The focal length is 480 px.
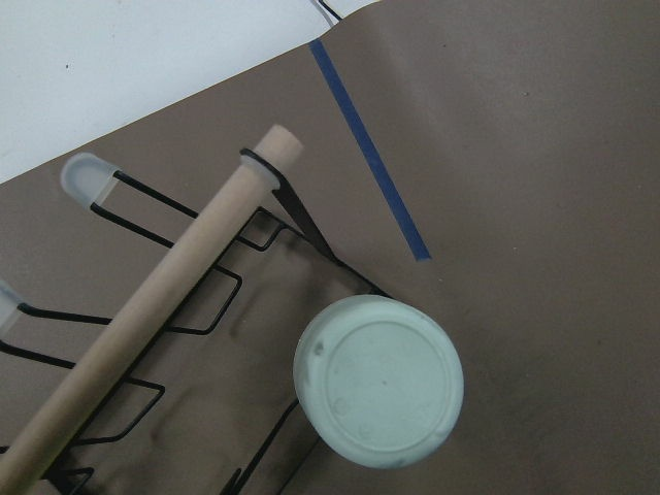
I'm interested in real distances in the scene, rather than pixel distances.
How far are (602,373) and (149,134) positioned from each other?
366 mm

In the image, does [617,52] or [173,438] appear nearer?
[173,438]

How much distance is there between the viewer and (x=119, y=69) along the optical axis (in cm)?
51.6

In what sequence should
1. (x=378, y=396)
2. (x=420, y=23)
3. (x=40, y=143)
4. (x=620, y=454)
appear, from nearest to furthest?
1. (x=378, y=396)
2. (x=620, y=454)
3. (x=420, y=23)
4. (x=40, y=143)

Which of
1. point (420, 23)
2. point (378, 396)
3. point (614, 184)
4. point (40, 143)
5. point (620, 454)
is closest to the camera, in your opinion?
point (378, 396)

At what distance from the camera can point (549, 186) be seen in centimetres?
33.5

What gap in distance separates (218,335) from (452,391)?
208mm

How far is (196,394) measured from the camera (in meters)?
0.328

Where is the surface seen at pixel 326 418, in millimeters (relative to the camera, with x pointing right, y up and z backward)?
(-1, -58, -165)

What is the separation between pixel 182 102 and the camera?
38.1 cm

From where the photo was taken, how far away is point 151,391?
0.332m

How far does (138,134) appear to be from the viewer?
379 mm

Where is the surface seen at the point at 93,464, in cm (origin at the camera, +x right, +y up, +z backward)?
(-16.1, -14.5, -32.4)

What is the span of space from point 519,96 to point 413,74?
0.260ft

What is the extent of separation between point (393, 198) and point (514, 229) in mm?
86

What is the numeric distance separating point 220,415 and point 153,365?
2.35 inches

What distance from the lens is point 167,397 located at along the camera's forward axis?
0.329 m

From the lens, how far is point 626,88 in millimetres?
343

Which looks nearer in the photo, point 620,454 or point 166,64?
point 620,454

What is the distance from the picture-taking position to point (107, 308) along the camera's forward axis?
0.349 metres

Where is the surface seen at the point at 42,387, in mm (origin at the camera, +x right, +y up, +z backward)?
(-205, -98, -341)

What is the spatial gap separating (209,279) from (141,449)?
0.122 meters
